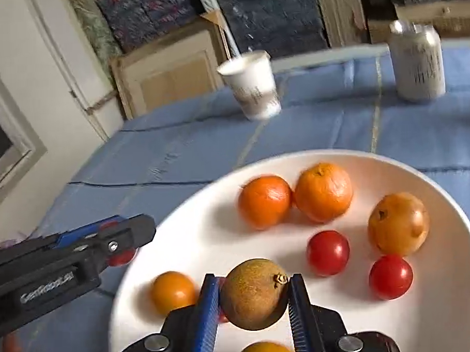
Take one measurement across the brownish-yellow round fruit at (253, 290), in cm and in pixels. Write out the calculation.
Actual size ≈ 2.8 cm
Opposite edges: (252, 331), (255, 258)
Size in pixels = √((255 - 252)² + (331 - 258)²) = 73 px
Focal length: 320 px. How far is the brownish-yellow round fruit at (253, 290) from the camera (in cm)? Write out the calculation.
Depth = focal length × actual size / size in pixels = 320 × 2.8 / 73 = 12.3 cm
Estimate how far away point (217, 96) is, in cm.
56.3
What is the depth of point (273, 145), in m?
0.380
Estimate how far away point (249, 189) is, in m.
0.245
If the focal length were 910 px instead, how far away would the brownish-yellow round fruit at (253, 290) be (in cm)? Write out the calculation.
Depth = focal length × actual size / size in pixels = 910 × 2.8 / 73 = 34.9 cm
